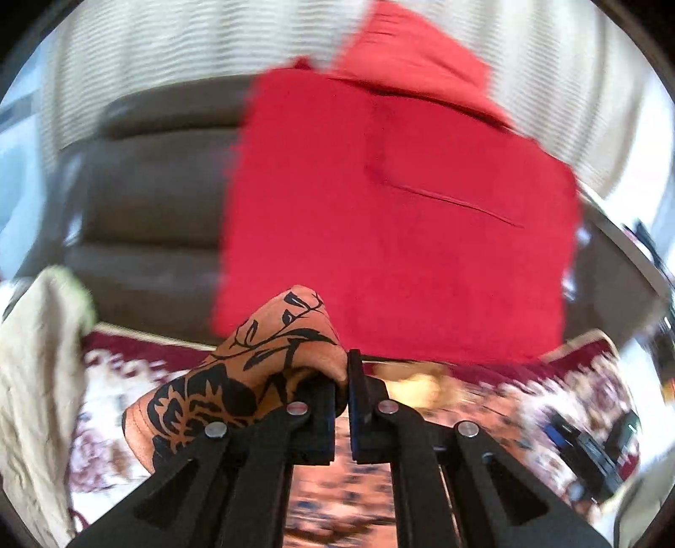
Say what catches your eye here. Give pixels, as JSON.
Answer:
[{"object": "cream cloth", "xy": [38, 380]}]

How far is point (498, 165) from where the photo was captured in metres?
0.404

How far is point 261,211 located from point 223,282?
0.128 m

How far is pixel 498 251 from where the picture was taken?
44.4 cm

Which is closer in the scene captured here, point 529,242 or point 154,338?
point 154,338

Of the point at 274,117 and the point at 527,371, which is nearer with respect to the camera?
the point at 274,117

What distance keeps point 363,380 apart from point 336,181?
0.367 metres

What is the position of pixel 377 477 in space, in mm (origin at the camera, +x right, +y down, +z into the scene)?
(54, 248, 270)

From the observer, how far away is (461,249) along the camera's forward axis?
438mm

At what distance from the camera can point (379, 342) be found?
1.486 ft

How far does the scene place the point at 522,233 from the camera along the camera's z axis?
0.440 metres

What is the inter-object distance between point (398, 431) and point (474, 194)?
0.480 m

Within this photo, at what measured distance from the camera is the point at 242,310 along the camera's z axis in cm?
39.5

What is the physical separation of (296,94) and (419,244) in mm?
348

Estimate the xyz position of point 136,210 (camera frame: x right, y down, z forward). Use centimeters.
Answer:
(-38.4, -15.1, 36.9)

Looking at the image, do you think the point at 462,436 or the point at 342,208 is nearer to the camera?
the point at 462,436

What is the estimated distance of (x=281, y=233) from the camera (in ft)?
1.287

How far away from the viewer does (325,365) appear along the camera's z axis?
9.4 cm
